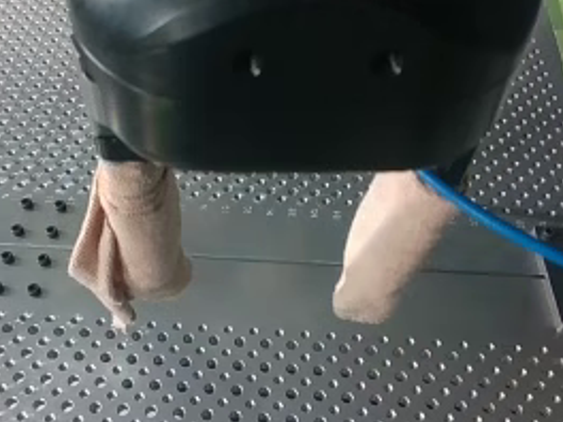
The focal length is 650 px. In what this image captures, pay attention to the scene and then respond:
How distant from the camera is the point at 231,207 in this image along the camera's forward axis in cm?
58.0

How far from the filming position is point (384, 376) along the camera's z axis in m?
0.483

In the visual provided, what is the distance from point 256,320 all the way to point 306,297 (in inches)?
1.80

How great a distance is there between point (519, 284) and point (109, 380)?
0.336m

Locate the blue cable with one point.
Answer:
(540, 250)

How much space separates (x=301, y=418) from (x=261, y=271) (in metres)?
0.130

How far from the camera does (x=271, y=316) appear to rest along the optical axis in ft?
1.668

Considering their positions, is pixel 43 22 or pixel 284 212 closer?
pixel 284 212

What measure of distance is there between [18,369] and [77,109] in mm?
293

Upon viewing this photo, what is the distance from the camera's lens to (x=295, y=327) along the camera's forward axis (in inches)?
19.85

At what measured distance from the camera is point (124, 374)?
466 millimetres

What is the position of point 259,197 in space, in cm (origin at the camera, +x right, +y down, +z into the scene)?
(-2.0, -1.3, 59.2)

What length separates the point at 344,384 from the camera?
47.6cm

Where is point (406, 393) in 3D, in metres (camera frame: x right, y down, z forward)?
(0.090, 0.133, 0.475)

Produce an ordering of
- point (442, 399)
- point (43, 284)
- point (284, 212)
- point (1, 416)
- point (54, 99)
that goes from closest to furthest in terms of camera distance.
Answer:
point (1, 416), point (442, 399), point (43, 284), point (284, 212), point (54, 99)

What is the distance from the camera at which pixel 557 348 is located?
1.669 ft

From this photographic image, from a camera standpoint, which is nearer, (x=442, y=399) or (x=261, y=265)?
(x=442, y=399)

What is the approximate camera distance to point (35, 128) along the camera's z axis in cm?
63.0
